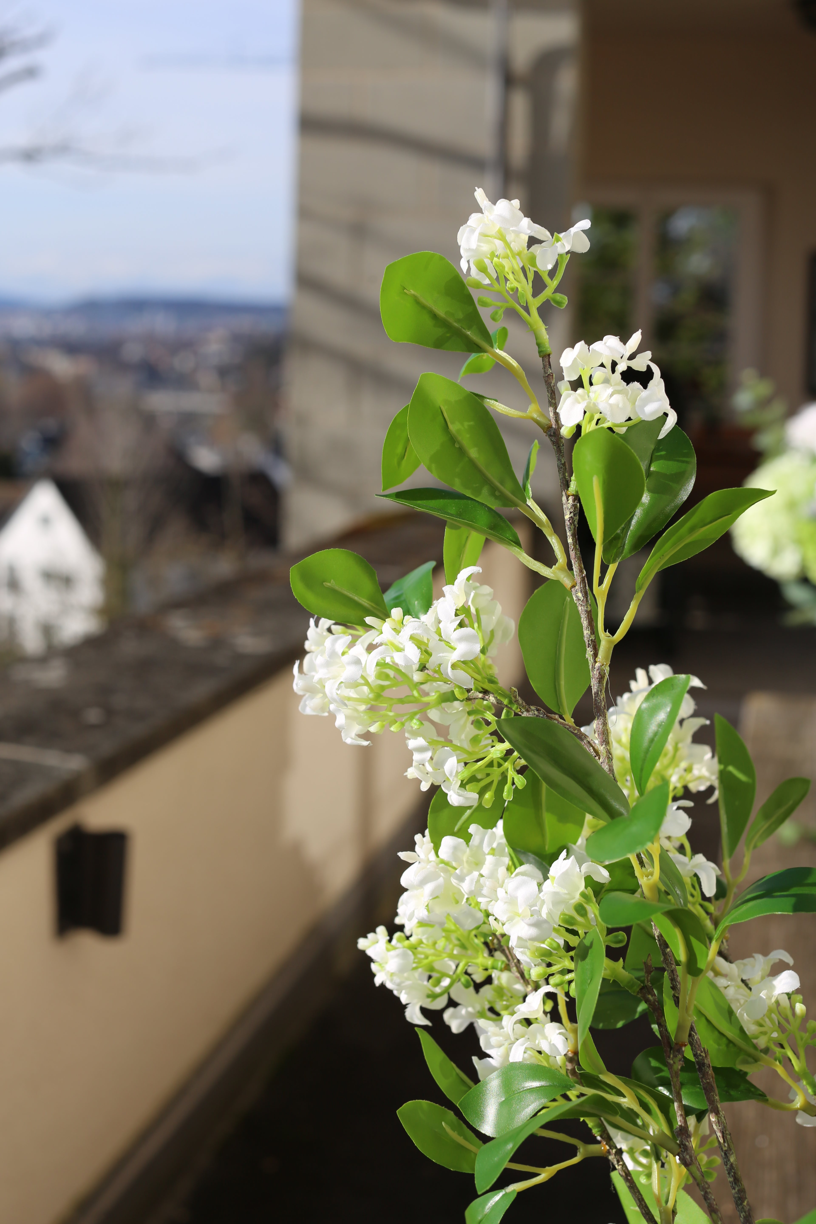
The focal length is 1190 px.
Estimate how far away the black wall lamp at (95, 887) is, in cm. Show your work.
Edges: (78, 824), (73, 929)
Physical size ≈ 11.9 cm
Size in the image = √((78 − 73)² + (929 − 824)²) = 105 px
Distance from the camera = focal length × physical size ÷ size in the image = 1190 × 11.9 ÷ 105 = 134.9 cm
